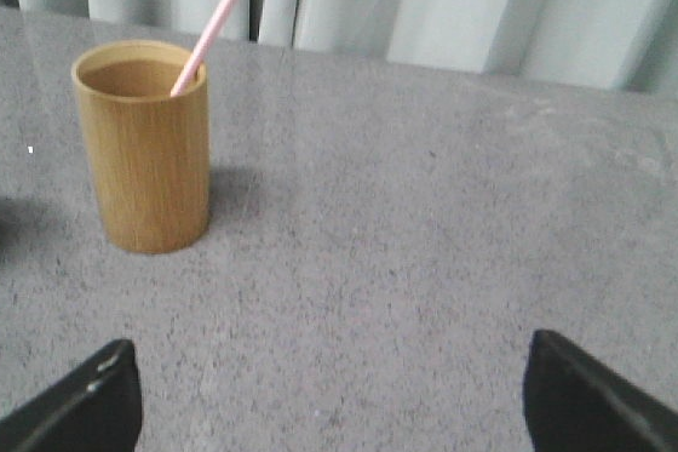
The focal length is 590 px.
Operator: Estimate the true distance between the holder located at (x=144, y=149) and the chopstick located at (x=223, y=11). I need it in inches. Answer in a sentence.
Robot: From the holder located at (x=144, y=149) to the chopstick located at (x=223, y=11) it is 4 in.
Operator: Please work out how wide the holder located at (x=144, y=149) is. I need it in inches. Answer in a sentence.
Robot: The width across the holder located at (x=144, y=149) works out to 3 in.
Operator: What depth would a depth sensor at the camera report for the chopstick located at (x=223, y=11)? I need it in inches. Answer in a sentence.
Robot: Relative to the camera, the chopstick located at (x=223, y=11) sits at a depth of 15 in.
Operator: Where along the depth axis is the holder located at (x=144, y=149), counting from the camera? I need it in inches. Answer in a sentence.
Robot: The z-distance from the camera to the holder located at (x=144, y=149) is 15 in.
